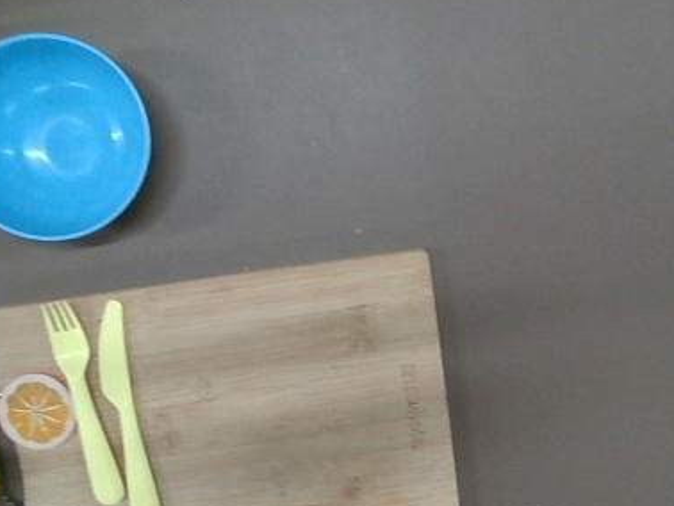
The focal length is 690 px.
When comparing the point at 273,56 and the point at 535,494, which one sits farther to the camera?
the point at 535,494

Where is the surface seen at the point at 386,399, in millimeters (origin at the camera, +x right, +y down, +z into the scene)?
(37, 111, 519)

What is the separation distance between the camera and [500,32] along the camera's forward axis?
20.07 inches

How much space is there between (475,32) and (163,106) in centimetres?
23.5

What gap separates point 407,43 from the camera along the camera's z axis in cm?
50.9

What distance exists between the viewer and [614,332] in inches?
20.95

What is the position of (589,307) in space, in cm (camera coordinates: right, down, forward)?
(19.6, 4.2, 53.0)

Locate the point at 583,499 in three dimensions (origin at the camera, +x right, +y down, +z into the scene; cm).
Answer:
(19.9, 19.9, 54.4)

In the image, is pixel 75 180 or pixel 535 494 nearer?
pixel 75 180

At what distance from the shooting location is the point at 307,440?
20.51 inches

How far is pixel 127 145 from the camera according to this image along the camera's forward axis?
493 millimetres

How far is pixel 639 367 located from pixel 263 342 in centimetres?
29.5

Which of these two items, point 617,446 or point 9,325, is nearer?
point 9,325

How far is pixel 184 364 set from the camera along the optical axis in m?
0.51

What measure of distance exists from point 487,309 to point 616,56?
0.21 m

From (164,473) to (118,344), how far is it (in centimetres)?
10.4

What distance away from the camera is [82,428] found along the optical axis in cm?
51.0

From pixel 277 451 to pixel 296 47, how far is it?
30.1 centimetres

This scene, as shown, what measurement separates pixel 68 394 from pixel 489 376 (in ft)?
1.04

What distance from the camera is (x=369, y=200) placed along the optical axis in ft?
1.70

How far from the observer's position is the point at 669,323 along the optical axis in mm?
532
